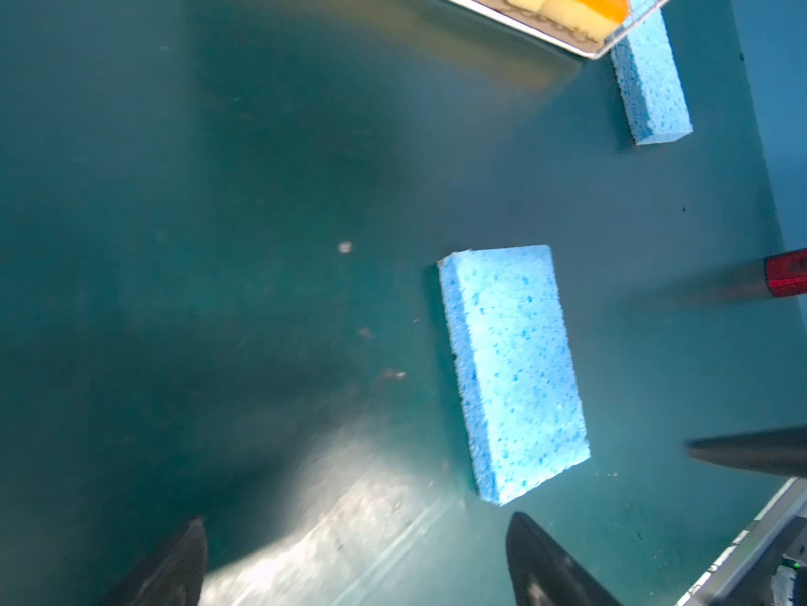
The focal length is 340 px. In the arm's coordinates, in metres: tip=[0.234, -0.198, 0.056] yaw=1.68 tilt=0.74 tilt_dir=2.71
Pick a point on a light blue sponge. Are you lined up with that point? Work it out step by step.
Light blue sponge: at (505, 316)
Spot straight below the gripper: (303, 486)
Offset right in the picture ≈ 0.102 m
Offset up in the picture ≈ 0.069 m
Picture right, in the arm's axes = (cos(yaw), sin(yaw)) = (cos(1.68), sin(1.68)) = (-0.109, 0.994)
Picture up, in the arm's axes = (-sin(yaw), cos(yaw)) = (-0.994, -0.109)
Move = offset right · picture right + offset up · picture up = 0.102 · (-0.109, 0.994) + 0.069 · (-0.994, -0.109) = (-0.080, 0.094) m
New position = tip + move = (0.234, -0.198) + (-0.080, 0.094) = (0.154, -0.104) m
Distance to move = √((-0.080)² + 0.094²) = 0.123 m
Lined up (within 0.02 m)? 0.123 ≥ 0.02, so no
